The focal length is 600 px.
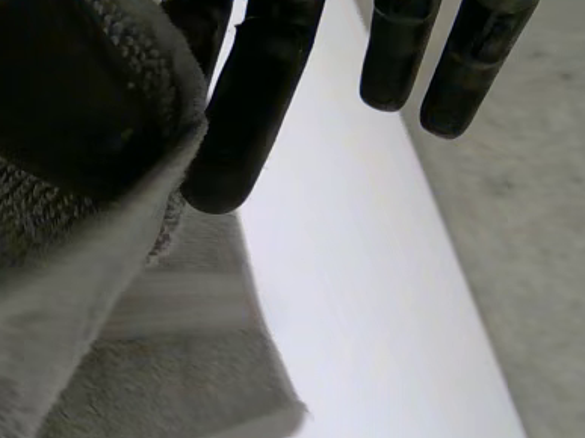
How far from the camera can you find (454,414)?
52.8 cm

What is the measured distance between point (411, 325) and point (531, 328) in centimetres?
19.8

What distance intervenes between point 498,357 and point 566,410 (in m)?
0.08

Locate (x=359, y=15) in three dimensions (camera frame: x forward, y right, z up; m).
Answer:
(0.764, 0.078, 0.247)

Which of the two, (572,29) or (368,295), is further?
(572,29)

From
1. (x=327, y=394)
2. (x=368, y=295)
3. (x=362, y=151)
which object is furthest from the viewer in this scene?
(x=362, y=151)

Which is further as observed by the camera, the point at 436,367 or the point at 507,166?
the point at 507,166

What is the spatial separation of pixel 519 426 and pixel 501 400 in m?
0.04

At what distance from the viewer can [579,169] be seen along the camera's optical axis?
0.64 m

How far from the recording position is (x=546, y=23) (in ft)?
2.17

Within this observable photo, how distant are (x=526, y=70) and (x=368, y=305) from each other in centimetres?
34.8

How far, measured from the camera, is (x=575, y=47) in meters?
0.65

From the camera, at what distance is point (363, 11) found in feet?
2.53

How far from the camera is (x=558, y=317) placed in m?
0.65

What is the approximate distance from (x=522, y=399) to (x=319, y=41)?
43.4cm

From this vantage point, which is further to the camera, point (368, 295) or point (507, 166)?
point (507, 166)

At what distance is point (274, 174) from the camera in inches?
17.38

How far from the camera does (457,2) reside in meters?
0.71

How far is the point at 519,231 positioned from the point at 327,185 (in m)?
0.27

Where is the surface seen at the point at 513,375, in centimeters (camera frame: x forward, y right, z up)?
(66.8, 23.6, -17.0)

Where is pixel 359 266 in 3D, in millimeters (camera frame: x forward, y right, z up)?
(492, 52, -39)

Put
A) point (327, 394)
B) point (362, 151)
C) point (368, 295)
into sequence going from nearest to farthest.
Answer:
point (327, 394)
point (368, 295)
point (362, 151)

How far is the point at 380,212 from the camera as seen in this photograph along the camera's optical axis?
0.57m
